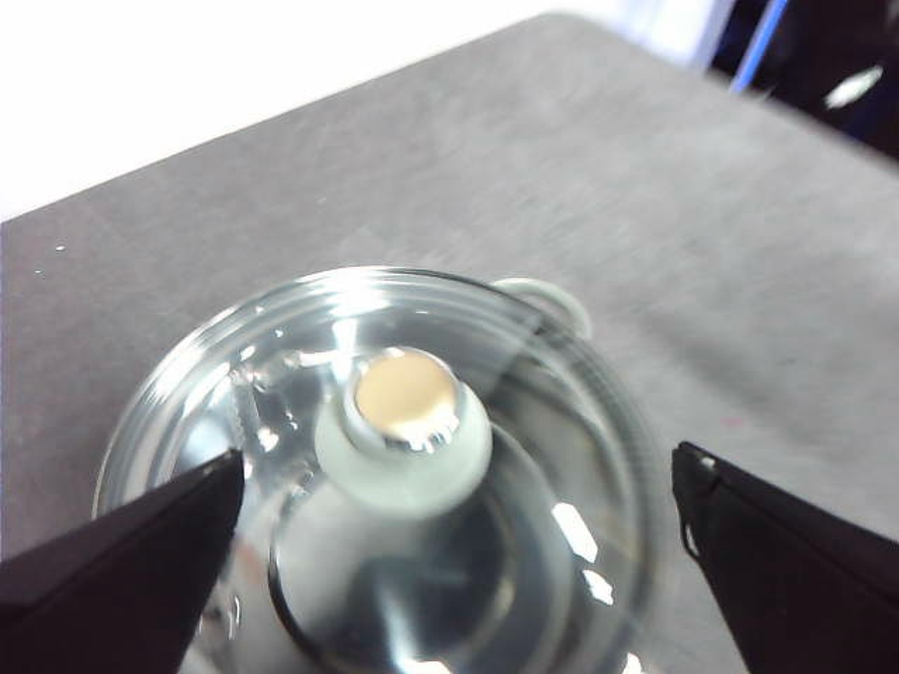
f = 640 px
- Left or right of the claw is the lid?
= right
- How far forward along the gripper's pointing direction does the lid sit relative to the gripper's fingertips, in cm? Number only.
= 18.2
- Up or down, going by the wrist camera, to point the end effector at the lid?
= down
